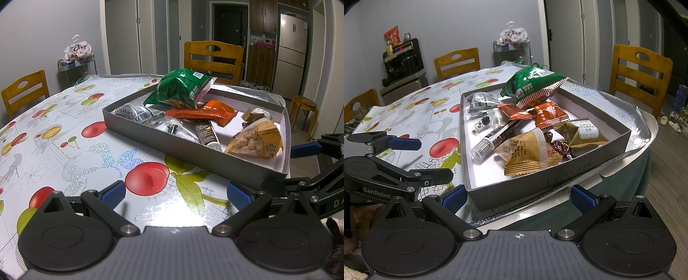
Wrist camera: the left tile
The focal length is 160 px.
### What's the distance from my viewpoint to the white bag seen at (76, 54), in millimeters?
It's roughly 998mm from the lens.

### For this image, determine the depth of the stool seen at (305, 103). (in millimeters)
Somewhere near 1257mm.

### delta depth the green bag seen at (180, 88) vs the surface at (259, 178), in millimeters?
Just about 122mm.

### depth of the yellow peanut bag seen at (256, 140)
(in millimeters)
Approximately 184mm.

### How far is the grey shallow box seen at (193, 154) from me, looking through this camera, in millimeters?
The depth is 191mm.

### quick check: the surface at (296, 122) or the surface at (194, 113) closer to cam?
Pretty sure it's the surface at (194, 113).

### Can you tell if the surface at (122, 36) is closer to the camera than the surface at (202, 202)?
No

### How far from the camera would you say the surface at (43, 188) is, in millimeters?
165mm from the camera.

